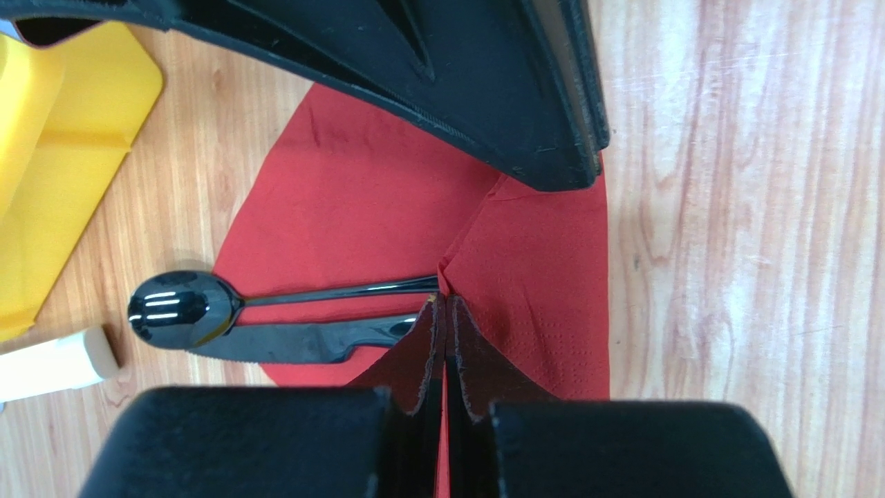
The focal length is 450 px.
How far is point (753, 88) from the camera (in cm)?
12.8
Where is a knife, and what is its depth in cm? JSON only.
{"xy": [281, 343], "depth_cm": 20.6}
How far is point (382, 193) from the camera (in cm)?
17.9
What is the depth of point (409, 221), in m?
0.177
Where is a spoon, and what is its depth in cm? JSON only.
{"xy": [185, 305], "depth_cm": 20.6}
